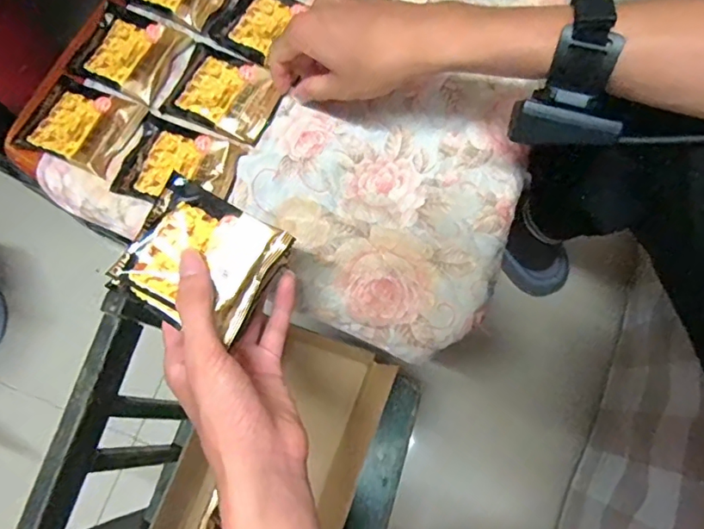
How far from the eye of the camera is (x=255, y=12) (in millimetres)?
483

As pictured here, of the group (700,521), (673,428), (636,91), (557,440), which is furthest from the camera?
(557,440)

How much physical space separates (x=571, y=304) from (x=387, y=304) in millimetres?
566

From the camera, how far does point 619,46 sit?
0.309 metres

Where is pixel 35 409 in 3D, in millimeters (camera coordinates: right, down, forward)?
(-499, 229, 823)

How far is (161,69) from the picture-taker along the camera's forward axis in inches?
18.24

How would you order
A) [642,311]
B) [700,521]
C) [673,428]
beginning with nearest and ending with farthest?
1. [700,521]
2. [673,428]
3. [642,311]

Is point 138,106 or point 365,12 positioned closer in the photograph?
point 365,12

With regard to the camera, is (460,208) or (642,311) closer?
(460,208)

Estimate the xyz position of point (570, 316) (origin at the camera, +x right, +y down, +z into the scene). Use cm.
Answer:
(36.6, 8.7, 87.5)

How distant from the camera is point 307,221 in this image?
17.35 inches

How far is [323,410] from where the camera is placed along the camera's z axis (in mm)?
601

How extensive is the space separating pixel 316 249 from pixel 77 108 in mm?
244

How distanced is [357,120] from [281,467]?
11.97 inches

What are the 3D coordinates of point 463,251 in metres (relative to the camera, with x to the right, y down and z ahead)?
(0.093, -0.011, 0.434)

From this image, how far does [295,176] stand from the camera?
453mm

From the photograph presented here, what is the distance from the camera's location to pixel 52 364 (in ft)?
2.784

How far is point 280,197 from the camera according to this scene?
44.8cm

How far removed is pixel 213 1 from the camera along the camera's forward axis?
0.482 m

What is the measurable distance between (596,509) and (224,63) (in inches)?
26.29

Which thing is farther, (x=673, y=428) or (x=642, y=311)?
(x=642, y=311)

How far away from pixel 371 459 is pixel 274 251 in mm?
375

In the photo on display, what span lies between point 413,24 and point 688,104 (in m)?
0.178
